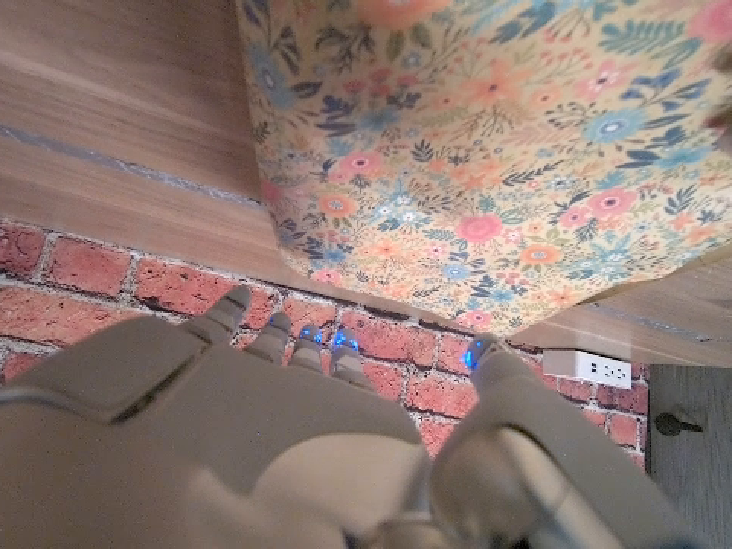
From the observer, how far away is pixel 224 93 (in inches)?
5.81

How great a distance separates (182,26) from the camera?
0.12 metres

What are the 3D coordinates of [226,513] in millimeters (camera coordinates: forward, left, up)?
(49, 21, -34)

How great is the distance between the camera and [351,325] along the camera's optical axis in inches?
21.59

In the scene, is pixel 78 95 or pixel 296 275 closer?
pixel 78 95

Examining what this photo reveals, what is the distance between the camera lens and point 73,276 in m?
0.41

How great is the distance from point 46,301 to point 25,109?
0.33 m

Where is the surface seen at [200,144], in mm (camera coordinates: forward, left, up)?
(185, 93, 67)

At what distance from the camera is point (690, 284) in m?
0.27

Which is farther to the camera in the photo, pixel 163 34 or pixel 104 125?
pixel 104 125

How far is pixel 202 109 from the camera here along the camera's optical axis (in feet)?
0.52

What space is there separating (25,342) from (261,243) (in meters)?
0.33

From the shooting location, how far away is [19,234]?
39.8 centimetres

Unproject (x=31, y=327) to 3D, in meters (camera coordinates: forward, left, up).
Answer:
(0.384, 0.412, -0.060)

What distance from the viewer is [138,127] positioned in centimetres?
17.9

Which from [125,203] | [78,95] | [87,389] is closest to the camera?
[87,389]

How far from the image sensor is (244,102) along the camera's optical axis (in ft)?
0.50

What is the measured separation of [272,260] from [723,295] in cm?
40.1

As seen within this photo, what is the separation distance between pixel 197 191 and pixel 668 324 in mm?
478

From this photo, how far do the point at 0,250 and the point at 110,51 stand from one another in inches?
17.14

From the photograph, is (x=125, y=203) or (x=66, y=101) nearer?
(x=66, y=101)

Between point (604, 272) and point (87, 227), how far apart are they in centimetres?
49.9

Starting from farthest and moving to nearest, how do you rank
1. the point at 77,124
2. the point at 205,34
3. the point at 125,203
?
the point at 125,203
the point at 77,124
the point at 205,34
